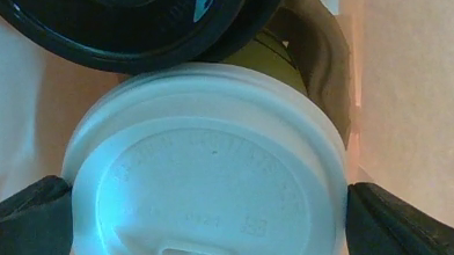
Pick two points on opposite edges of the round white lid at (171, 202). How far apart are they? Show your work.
True size ~ 6.8 cm
Edges: (72, 202), (345, 202)
Size in the image = 345 - 72 = 273 px
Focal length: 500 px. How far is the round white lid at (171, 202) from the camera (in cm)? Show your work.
Depth = focal length * true size / size in the image = 500 * 6.8 / 273 = 12.5 cm
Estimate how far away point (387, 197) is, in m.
0.125
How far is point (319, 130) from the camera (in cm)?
11.7
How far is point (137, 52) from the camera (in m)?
0.117
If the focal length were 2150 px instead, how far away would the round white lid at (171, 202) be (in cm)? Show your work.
Depth = focal length * true size / size in the image = 2150 * 6.8 / 273 = 53.6 cm
